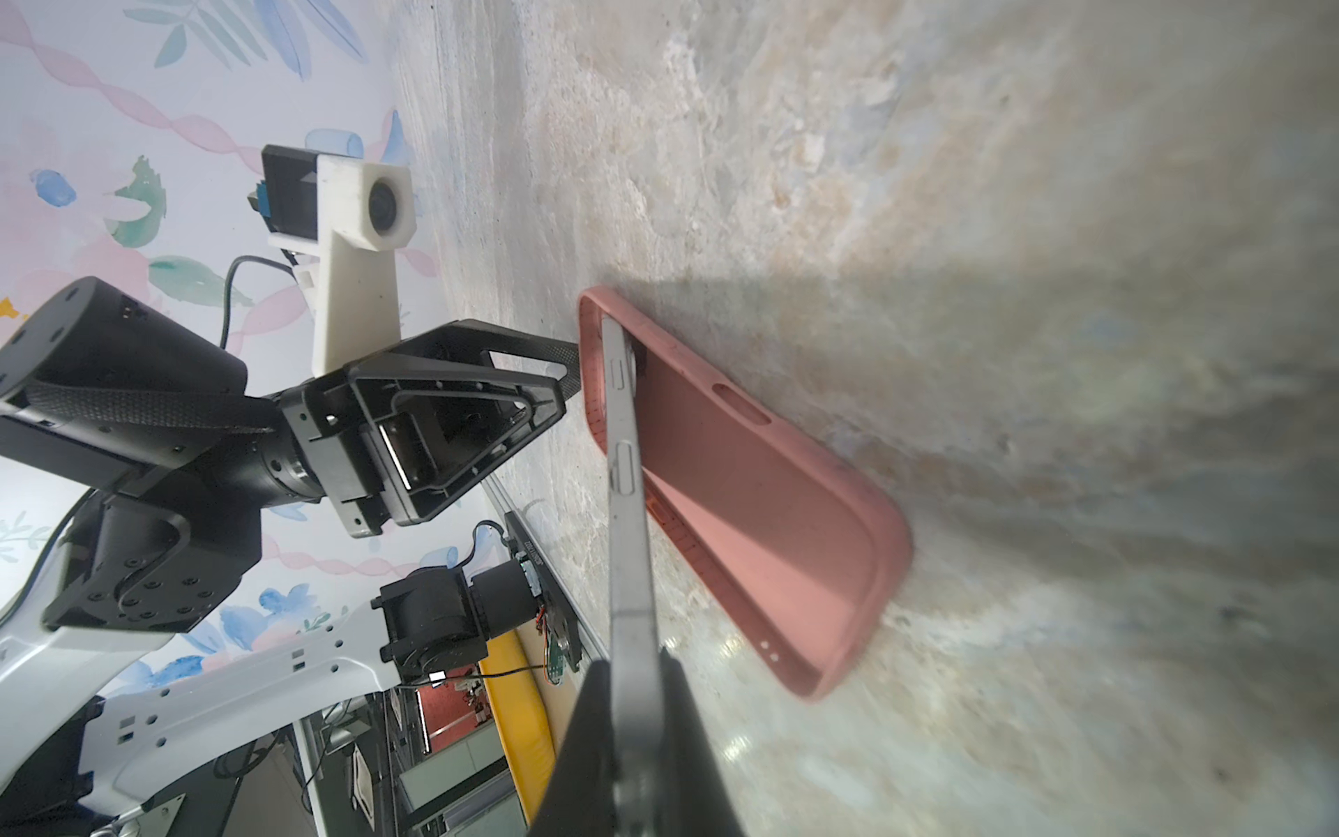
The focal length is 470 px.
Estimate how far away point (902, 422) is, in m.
0.10
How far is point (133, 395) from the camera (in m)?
0.18
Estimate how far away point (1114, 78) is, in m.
0.06
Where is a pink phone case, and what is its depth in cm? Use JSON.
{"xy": [788, 533], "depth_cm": 13.3}
